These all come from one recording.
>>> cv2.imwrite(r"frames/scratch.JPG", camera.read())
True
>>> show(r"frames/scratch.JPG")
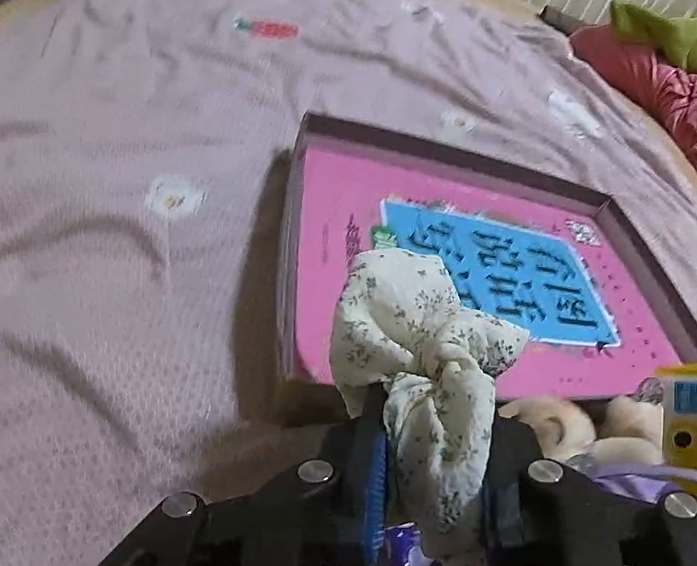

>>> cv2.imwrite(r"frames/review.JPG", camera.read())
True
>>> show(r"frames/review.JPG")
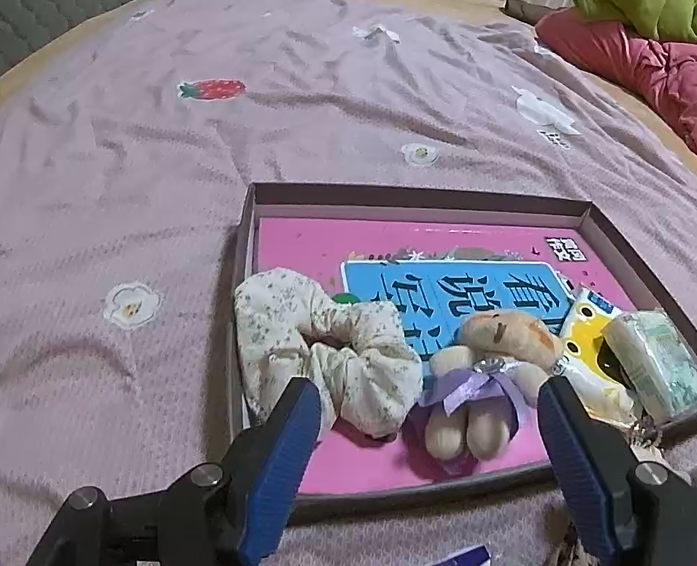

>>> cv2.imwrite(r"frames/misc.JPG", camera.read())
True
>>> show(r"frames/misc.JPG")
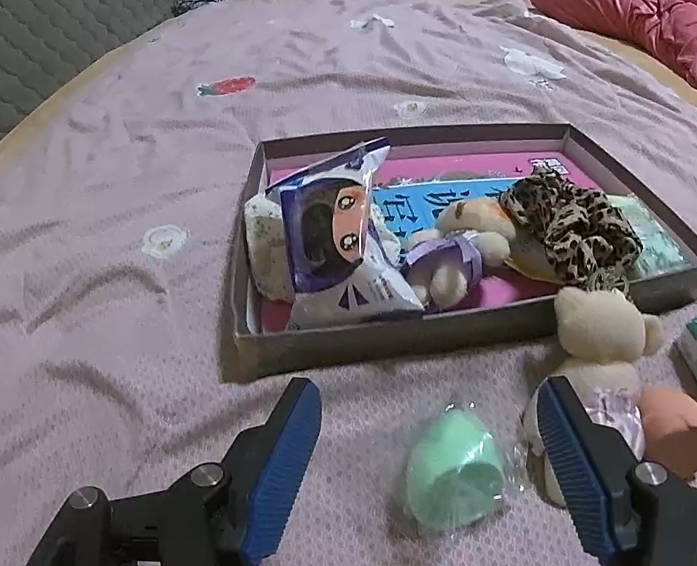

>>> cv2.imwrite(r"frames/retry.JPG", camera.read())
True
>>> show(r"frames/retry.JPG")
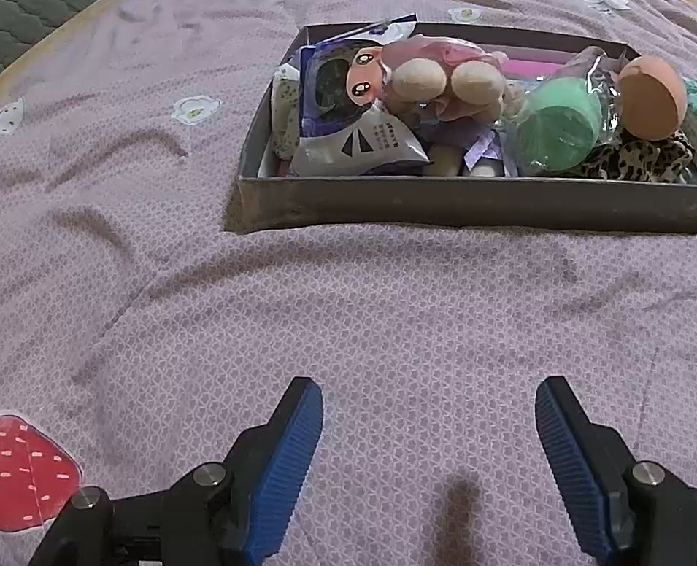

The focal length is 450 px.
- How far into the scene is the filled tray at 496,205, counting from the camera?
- around 19.8 centimeters
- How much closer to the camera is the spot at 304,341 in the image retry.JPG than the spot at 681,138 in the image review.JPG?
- 51.8 centimeters
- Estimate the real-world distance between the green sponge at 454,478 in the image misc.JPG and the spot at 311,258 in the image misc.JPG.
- around 11.7 centimeters
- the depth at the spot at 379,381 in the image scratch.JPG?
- around 10.7 centimeters
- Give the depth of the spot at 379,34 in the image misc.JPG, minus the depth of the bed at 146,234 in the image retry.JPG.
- 43.0 centimeters
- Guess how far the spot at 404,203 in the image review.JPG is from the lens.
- around 34.4 centimeters
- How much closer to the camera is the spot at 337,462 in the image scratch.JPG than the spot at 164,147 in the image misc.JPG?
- 33.2 centimeters
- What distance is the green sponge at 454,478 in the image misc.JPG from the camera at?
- around 15.8 centimeters
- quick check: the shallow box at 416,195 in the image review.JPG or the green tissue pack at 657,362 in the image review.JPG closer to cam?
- the green tissue pack
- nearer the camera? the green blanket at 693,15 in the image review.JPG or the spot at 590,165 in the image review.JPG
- the spot at 590,165 in the image review.JPG
